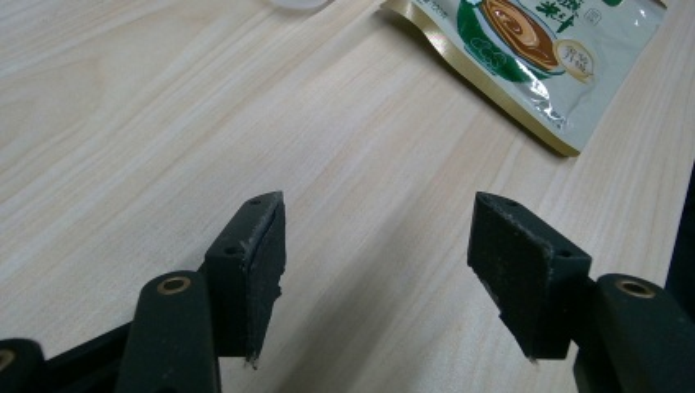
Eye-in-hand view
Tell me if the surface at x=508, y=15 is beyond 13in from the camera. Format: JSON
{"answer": false}
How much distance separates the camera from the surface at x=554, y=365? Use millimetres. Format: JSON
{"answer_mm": 126}
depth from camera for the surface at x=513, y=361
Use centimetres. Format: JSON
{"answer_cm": 12.7}
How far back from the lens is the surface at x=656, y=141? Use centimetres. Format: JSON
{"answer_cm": 18.6}
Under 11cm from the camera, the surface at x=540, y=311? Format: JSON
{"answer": true}
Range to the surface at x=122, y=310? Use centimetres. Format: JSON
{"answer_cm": 11.5}
